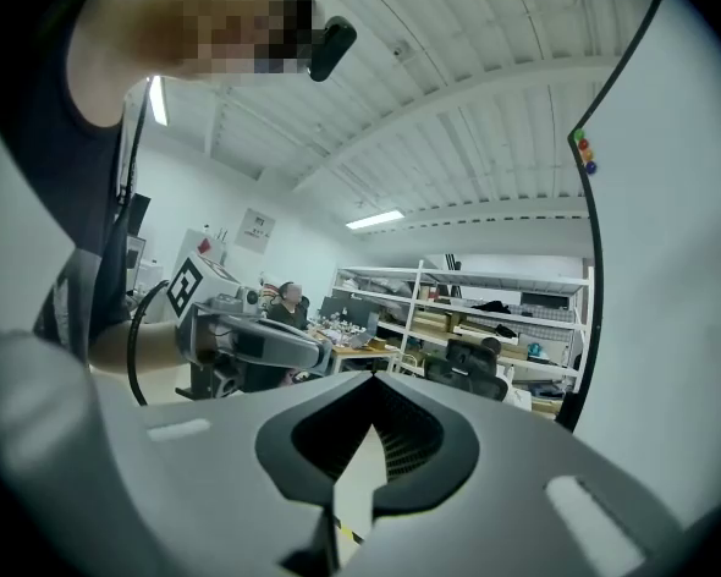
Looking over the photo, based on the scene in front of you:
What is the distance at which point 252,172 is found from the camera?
94.74 inches

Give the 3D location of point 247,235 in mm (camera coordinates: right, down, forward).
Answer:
(-1632, -750, 2391)

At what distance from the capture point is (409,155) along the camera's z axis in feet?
5.434

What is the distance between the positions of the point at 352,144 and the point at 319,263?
6.854 ft

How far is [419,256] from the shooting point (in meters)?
3.336

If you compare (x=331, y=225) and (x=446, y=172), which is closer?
(x=446, y=172)

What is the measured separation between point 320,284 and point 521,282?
301.4cm

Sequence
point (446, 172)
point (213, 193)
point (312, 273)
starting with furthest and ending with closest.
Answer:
1. point (312, 273)
2. point (213, 193)
3. point (446, 172)

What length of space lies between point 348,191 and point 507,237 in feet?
7.944

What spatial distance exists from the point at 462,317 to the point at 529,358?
0.865m

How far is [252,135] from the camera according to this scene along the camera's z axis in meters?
1.758

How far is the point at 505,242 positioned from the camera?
2097 millimetres

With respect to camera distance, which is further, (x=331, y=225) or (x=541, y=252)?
(x=331, y=225)

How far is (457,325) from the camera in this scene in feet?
6.221

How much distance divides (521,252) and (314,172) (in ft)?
10.141

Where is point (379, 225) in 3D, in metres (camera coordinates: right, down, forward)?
(0.349, -1.187, 3.337)

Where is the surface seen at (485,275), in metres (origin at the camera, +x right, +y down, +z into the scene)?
(1.349, -0.133, 1.733)

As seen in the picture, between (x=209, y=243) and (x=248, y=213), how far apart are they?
80.4 cm

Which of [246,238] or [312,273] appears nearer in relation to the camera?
[246,238]

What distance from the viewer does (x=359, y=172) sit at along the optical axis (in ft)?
7.117

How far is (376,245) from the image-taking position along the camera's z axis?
381.6 cm

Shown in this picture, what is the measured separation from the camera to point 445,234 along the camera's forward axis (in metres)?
2.767

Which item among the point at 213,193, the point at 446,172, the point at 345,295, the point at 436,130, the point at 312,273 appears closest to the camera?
the point at 436,130
